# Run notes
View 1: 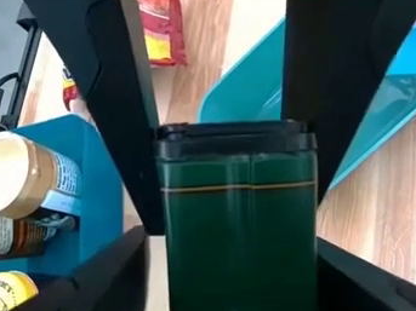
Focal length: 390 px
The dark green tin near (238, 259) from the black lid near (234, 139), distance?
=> approx 0.9 inches
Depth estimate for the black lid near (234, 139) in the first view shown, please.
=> It's 2.7 inches away.
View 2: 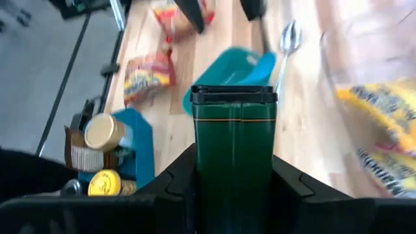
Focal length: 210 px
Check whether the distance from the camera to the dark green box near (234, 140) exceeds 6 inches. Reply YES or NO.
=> NO
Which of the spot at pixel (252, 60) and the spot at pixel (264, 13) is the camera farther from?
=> The farther one is the spot at pixel (264, 13).
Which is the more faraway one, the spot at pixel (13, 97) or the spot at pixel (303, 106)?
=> The farther one is the spot at pixel (13, 97).
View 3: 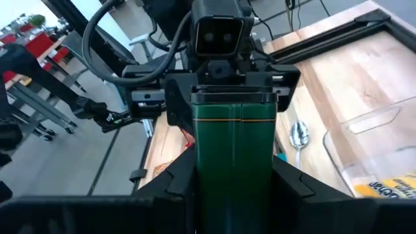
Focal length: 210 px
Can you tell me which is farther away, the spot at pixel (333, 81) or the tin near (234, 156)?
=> The spot at pixel (333, 81) is further.
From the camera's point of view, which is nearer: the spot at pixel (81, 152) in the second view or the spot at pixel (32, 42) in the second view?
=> The spot at pixel (81, 152) in the second view is closer to the camera.
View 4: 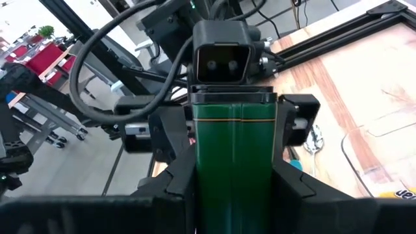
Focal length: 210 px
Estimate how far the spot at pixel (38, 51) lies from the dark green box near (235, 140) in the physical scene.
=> They're about 160.3 inches apart.
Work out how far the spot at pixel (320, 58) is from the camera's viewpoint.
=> Depth: 22.6 inches.
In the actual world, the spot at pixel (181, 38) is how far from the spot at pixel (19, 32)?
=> It's about 192.8 inches.
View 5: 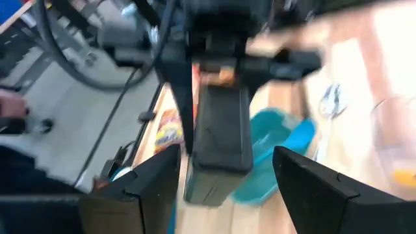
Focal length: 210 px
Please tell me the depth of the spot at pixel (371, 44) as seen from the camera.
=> The camera is 16.5 inches from the spot at pixel (371, 44).
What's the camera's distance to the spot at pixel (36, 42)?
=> 108.6 inches or so.
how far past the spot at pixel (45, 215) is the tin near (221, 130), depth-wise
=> Just about 3.1 inches.
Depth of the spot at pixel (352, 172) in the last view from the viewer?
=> Looks like 12.3 inches.
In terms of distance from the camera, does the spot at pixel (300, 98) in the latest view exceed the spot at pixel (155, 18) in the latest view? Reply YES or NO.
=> NO
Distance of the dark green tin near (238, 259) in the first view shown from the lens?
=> About 2.8 inches.
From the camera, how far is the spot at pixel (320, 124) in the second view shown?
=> 13.5 inches from the camera.
